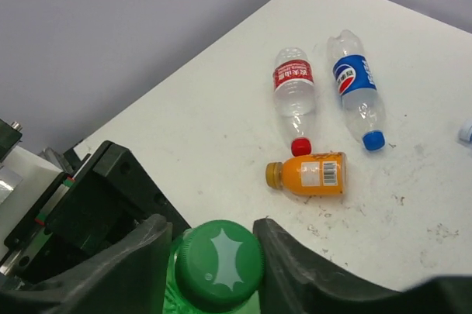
If I rotate the picture 270 degrees clockwise, is the gripper below or above the orange bottle at (310, 174)?
Below
With x growing to the right, is centre_x minus the orange bottle at (310, 174)'s x less than zero?
Yes
If the camera focused exactly on the orange bottle at (310, 174), would the green bottle at (214, 274) be blurred because it lies in front of the focus or behind the focus?
In front of the focus
Does reaching the green bottle at (214, 274) with the camera take a longer move than reaching the orange bottle at (310, 174)?
No
